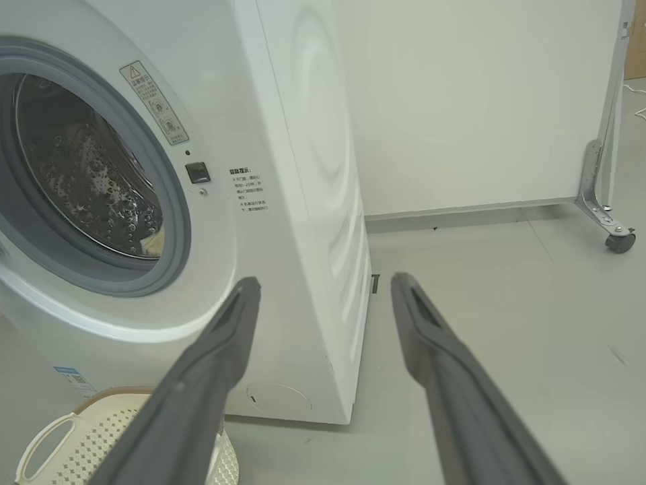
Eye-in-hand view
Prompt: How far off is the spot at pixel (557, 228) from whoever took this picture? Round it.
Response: It's 37 in away.

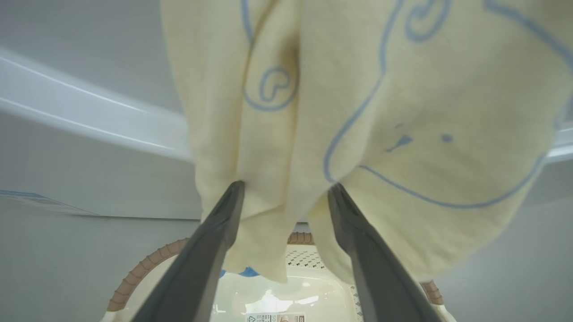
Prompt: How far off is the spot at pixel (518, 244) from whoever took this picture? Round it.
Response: It's 17 in away.

